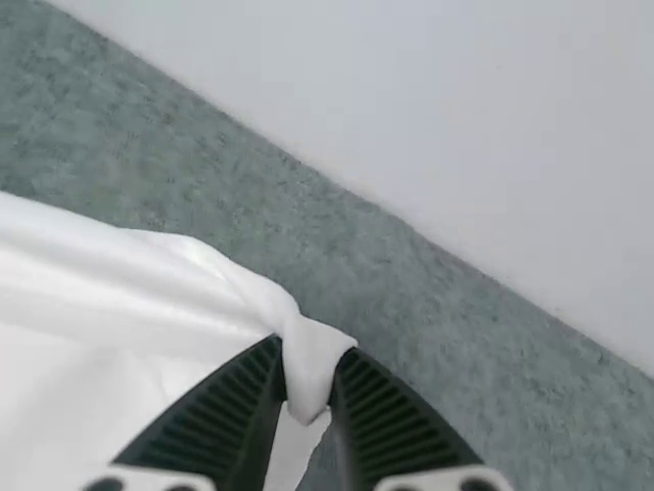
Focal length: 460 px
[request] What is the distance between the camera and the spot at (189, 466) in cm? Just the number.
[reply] 7.8
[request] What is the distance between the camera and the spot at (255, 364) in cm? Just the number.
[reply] 10.9
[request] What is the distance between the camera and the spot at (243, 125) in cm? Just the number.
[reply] 30.7
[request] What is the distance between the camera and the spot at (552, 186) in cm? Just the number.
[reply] 29.6
